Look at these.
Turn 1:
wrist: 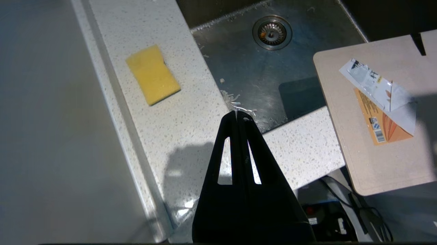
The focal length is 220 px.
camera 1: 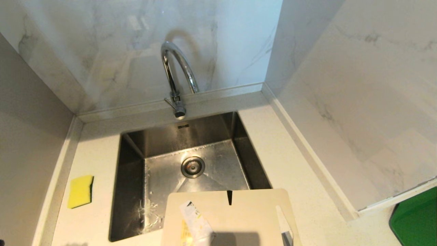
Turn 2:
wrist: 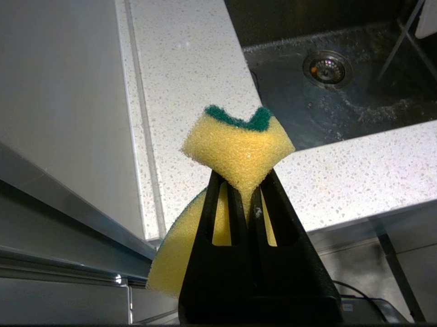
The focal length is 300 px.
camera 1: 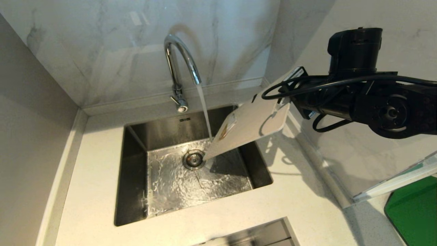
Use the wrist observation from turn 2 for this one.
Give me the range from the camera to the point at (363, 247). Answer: 1.149 meters
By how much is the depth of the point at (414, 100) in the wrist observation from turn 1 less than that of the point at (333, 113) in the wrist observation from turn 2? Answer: 0.280 meters
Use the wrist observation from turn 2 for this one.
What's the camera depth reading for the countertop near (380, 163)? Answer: 0.355 meters
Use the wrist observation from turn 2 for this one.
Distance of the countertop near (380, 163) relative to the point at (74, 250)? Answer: 0.339 meters
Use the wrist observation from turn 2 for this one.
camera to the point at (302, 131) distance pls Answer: 0.634 meters
